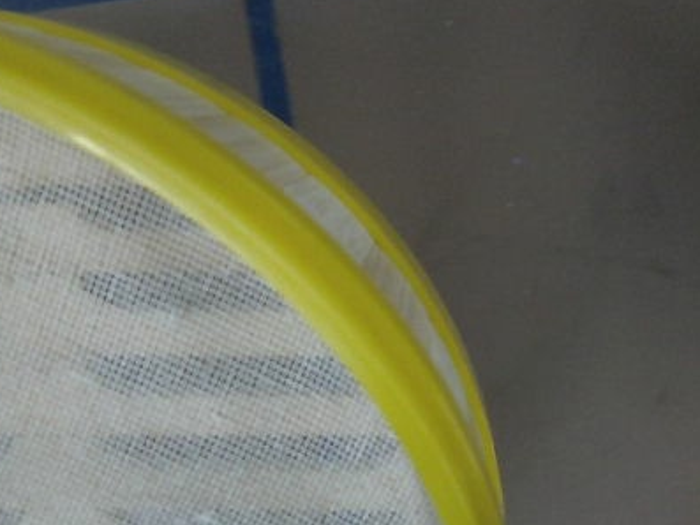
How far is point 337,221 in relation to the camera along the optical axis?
4.67 inches

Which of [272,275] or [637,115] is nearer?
[272,275]

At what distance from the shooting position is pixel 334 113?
0.967 feet

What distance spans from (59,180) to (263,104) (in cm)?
16.3

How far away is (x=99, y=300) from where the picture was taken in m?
0.15

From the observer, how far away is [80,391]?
0.516 ft

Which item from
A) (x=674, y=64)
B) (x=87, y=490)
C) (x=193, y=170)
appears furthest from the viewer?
(x=674, y=64)

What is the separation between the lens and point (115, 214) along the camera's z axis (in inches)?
5.51

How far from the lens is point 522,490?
0.980ft

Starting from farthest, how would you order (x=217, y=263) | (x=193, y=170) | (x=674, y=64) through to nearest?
(x=674, y=64), (x=217, y=263), (x=193, y=170)

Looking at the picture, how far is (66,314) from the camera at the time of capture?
15.1 cm

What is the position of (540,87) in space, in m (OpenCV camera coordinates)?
(0.067, -0.062, 0.286)

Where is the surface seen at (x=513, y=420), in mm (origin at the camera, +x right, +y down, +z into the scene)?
(61, 59, 297)

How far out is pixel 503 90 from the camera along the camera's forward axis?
0.944 ft

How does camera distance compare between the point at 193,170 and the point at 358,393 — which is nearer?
the point at 193,170

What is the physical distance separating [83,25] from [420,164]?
0.13 m

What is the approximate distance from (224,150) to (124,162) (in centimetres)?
1.2

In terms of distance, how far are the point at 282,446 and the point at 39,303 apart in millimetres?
50

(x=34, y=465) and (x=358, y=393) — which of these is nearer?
(x=358, y=393)

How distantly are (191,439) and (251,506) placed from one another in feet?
0.06

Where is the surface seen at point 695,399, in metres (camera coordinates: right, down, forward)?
(0.128, 0.050, 0.289)

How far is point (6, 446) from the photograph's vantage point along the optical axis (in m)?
0.17
